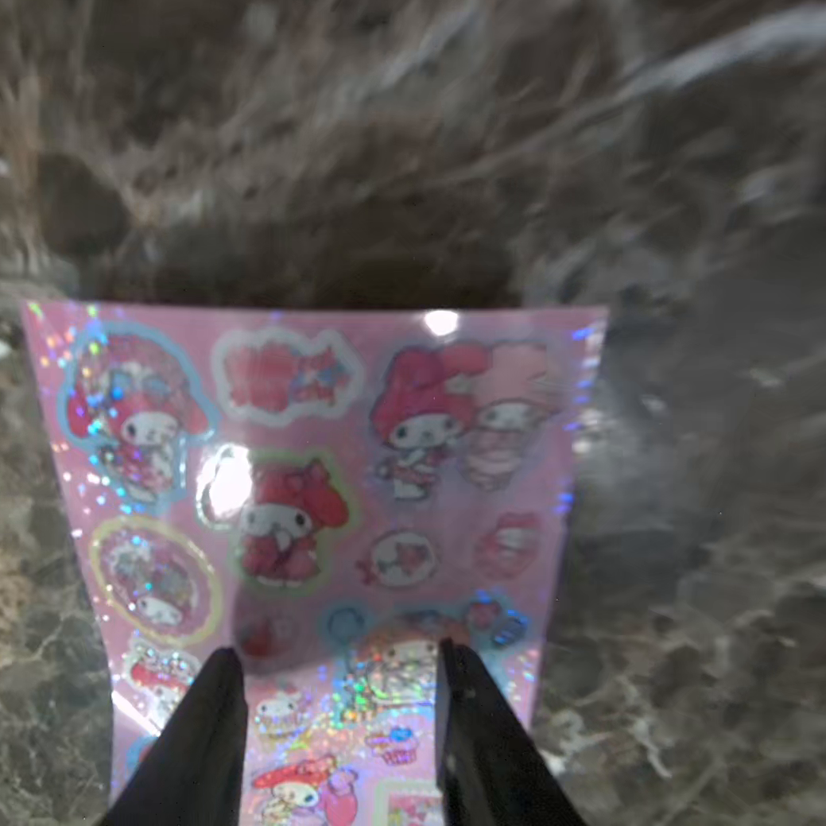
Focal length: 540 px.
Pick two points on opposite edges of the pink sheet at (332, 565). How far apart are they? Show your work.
True span ≈ 9.0 cm
Edge pixels: (80, 563), (558, 568)
Span in the image = sqrt((558 - 80)^2 + (568 - 563)^2) = 478 px
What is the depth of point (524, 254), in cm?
8.4
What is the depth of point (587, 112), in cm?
7.8
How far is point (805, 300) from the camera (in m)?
0.08
